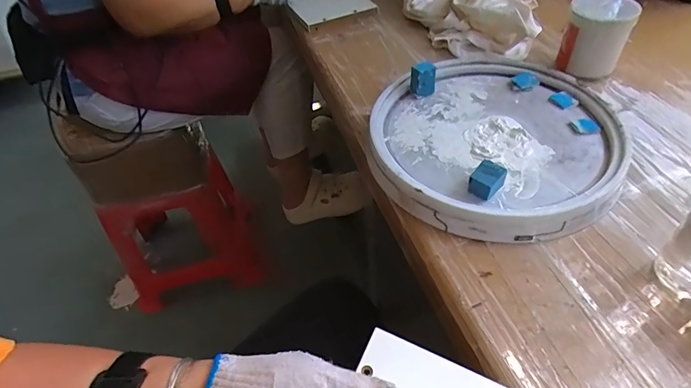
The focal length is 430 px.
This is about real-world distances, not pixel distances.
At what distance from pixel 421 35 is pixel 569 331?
574 mm

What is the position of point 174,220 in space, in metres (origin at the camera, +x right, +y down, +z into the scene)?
(-0.623, 0.096, 1.556)

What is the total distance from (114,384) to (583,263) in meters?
0.413

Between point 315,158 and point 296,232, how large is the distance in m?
0.234

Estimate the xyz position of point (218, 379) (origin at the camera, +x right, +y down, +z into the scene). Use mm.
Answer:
(-86, 126, 289)

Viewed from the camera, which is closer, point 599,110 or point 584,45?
point 599,110

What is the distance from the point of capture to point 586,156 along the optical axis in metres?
0.488

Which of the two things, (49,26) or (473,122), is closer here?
(473,122)

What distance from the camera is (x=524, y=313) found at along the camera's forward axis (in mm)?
383

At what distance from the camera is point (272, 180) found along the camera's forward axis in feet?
4.413

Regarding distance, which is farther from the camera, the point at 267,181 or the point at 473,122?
the point at 267,181

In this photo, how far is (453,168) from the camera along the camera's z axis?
1.592ft

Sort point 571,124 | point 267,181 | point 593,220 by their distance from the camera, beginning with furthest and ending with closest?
point 267,181
point 571,124
point 593,220

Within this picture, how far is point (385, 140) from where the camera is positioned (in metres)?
0.526

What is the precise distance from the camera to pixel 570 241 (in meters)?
0.433

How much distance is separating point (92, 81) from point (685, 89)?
0.964 m

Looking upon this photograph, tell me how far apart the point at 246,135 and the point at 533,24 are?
2.661 ft

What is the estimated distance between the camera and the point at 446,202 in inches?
17.10

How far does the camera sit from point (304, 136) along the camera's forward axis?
1256mm

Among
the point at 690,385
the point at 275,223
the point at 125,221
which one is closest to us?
the point at 690,385

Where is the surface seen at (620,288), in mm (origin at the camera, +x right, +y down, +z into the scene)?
(256, 88, 398)

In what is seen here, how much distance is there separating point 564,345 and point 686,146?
1.136ft

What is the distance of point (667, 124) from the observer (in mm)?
550
